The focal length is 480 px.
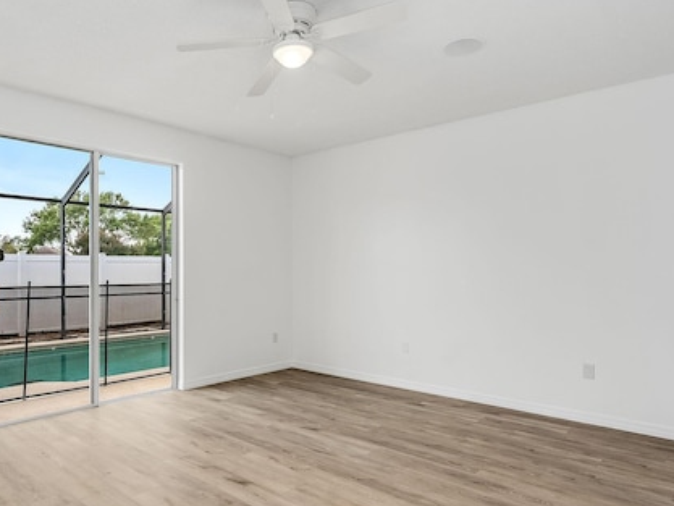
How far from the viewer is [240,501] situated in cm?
260

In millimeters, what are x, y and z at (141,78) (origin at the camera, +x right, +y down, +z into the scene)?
(-1525, -1354, 3594)

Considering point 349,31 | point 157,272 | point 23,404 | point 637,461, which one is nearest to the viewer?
point 349,31

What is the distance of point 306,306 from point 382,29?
3.80 metres

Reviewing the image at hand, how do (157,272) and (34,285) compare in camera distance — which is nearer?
(34,285)

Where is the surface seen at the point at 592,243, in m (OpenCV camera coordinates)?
(2.10, -0.08, 4.31)

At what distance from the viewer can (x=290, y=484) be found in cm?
286

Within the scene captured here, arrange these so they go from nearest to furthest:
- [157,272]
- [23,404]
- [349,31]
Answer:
[349,31] → [23,404] → [157,272]

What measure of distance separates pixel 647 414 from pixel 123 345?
191 inches

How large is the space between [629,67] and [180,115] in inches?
146

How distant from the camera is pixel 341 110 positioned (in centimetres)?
457

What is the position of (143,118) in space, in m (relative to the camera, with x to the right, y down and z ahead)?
(-1.95, -1.34, 4.62)

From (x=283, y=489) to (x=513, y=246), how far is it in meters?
3.07

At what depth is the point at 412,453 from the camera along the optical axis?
3441mm

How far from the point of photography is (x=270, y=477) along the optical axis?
2.93m

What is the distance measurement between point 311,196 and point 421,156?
5.09 ft

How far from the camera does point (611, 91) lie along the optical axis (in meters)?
4.24

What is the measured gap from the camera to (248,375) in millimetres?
5670

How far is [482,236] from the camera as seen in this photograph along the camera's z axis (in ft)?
16.0

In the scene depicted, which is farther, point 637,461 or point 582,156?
point 582,156

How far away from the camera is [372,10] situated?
2.27 metres

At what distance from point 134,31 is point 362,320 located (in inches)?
151

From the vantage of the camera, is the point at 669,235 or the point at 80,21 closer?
the point at 80,21
